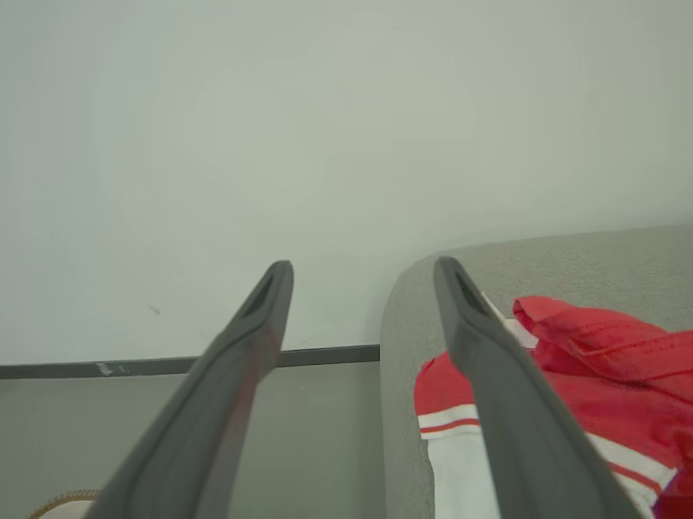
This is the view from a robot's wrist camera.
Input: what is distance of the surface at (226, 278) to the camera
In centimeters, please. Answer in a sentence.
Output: Along the camera's viewing axis, the surface at (226, 278) is 64.0 centimeters out.
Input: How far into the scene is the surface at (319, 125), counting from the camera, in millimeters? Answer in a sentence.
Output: From the lens, the surface at (319, 125) is about 486 millimeters away.
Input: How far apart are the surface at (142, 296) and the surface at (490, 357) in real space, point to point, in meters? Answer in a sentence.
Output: The direct distance between the surface at (142, 296) and the surface at (490, 357) works out to 0.735 meters.
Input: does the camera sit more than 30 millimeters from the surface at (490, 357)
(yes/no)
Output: Yes.
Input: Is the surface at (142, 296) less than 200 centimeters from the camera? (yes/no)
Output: Yes.
